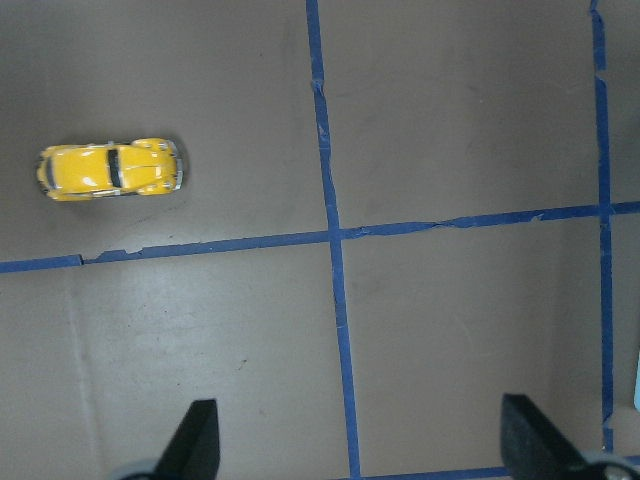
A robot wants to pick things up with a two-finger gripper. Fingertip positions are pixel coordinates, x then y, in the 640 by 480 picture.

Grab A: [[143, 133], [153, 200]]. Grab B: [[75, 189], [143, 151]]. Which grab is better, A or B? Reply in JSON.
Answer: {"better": "A", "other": "too_narrow"}

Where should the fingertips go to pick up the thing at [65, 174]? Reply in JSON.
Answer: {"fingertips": [[107, 133], [116, 207]]}

